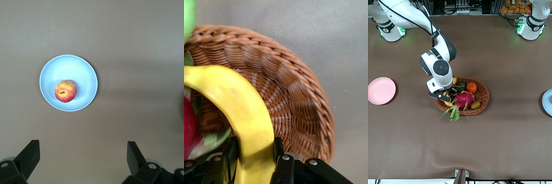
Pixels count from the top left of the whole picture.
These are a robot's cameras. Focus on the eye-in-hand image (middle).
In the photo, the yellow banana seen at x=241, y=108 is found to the left of the gripper.
